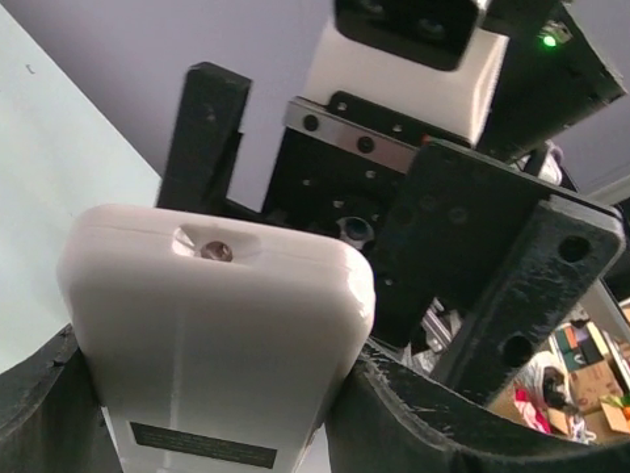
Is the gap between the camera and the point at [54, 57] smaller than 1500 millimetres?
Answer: yes
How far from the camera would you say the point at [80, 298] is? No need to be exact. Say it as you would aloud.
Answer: ninety-three millimetres
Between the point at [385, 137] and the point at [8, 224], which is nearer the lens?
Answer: the point at [385, 137]
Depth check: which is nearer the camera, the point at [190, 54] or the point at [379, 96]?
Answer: the point at [379, 96]
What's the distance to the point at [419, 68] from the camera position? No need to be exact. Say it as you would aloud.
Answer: one hundred eighty-nine millimetres
